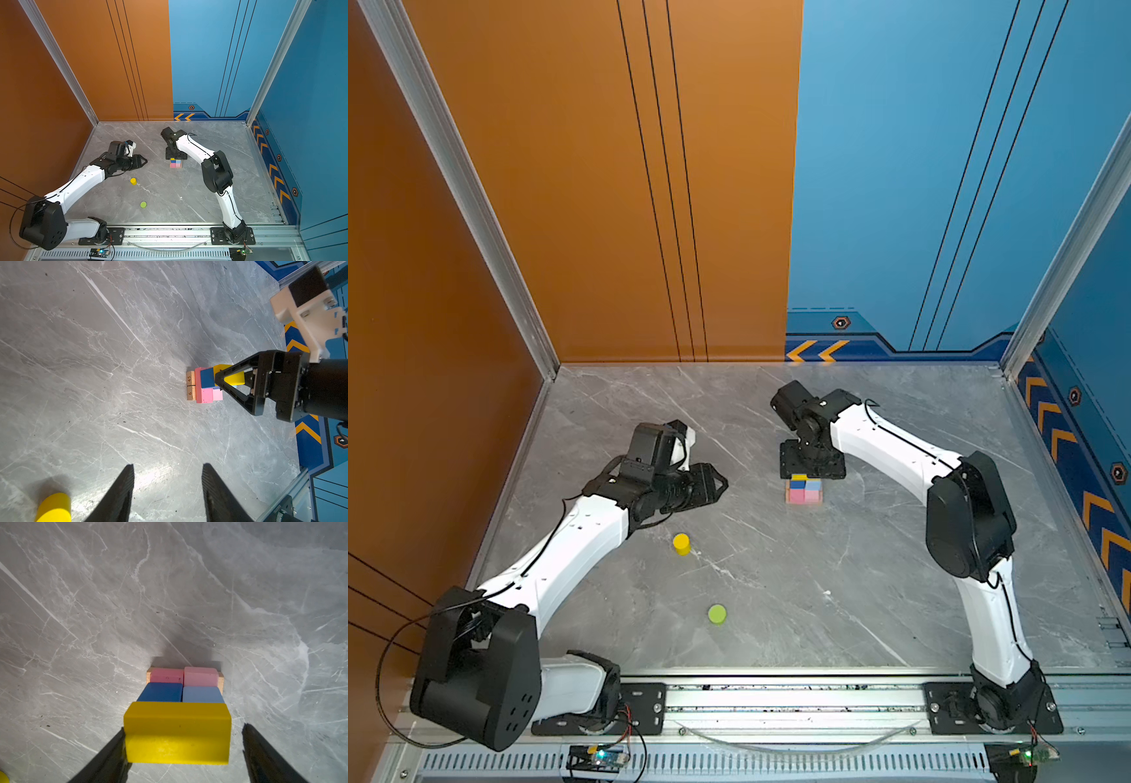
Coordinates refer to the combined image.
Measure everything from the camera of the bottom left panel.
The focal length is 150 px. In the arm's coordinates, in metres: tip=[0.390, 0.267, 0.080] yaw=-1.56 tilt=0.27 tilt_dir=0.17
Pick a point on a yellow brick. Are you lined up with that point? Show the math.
Yellow brick: pixel (177, 732)
Where the gripper would land: (186, 732)
Gap right in the image ≈ -0.005 m
Gap up in the image ≈ 0.008 m
Image right, in the arm's axes = (cos(yaw), sin(yaw)) = (cos(-1.56), sin(-1.56)) = (0.011, -1.000)
Image up, in the arm's axes = (-sin(yaw), cos(yaw)) = (1.000, 0.011)
Move = gap right × image right + gap up × image up = -0.005 × (0.011, -1.000) + 0.008 × (1.000, 0.011) = (0.008, 0.005) m
Goal = tip + move = (0.390, 0.267) + (0.008, 0.005) = (0.398, 0.272) m
Distance to move = √(0.008² + 0.005²) = 0.009 m
Lined up (within 0.02 m)? 0.009 < 0.02, so yes
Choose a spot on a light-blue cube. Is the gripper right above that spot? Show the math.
Light-blue cube: pixel (202, 694)
Where the gripper would land: (186, 732)
Gap right in the image ≈ 0.011 m
Gap up in the image ≈ 0.014 m
Image right, in the arm's axes = (cos(yaw), sin(yaw)) = (cos(-1.56), sin(-1.56)) = (0.011, -1.000)
Image up, in the arm's axes = (-sin(yaw), cos(yaw)) = (1.000, 0.011)
Move = gap right × image right + gap up × image up = 0.011 × (0.011, -1.000) + 0.014 × (1.000, 0.011) = (0.014, -0.011) m
Goal = tip + move = (0.390, 0.267) + (0.014, -0.011) = (0.404, 0.256) m
Distance to move = √(0.014² + (-0.011)²) = 0.018 m
Lined up (within 0.02 m)? 0.018 < 0.02, so yes
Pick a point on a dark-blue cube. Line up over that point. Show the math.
Dark-blue cube: pixel (161, 692)
Where the gripper would land: (186, 732)
Gap right in the image ≈ -0.020 m
Gap up in the image ≈ 0.016 m
Image right, in the arm's axes = (cos(yaw), sin(yaw)) = (cos(-1.56), sin(-1.56)) = (0.011, -1.000)
Image up, in the arm's axes = (-sin(yaw), cos(yaw)) = (1.000, 0.011)
Move = gap right × image right + gap up × image up = -0.020 × (0.011, -1.000) + 0.016 × (1.000, 0.011) = (0.016, 0.020) m
Goal = tip + move = (0.390, 0.267) + (0.016, 0.020) = (0.406, 0.287) m
Distance to move = √(0.016² + 0.020²) = 0.026 m
Lined up before the move (within 0.02 m)? 0.026 ≥ 0.02, so no
